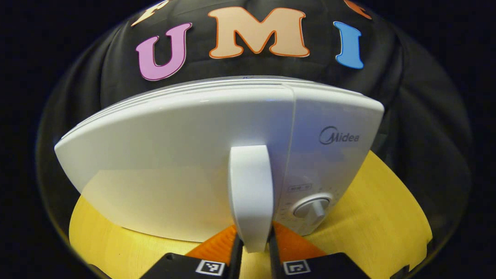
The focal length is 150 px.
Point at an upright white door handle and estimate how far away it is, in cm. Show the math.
Location: (249, 190)
Edge pixels: (229, 200), (273, 197)
Apparent size = √((273 - 229)² + (200 - 197)²) = 44 px
Real size ≈ 2.1 cm
Depth = focal length · real size / apparent size = 150 · 2.1 / 44 = 7.2 cm
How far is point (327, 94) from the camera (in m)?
0.06
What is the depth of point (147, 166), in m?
0.08
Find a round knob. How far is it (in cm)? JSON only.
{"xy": [312, 207], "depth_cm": 11.5}
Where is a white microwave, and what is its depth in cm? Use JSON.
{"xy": [181, 162], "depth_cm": 8.2}
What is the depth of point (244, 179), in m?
0.07
